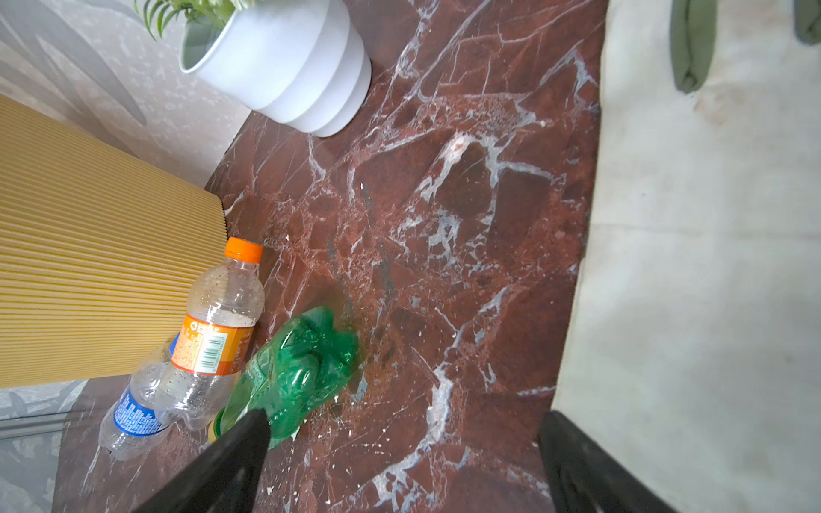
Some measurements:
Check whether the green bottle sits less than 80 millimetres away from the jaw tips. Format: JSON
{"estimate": false}
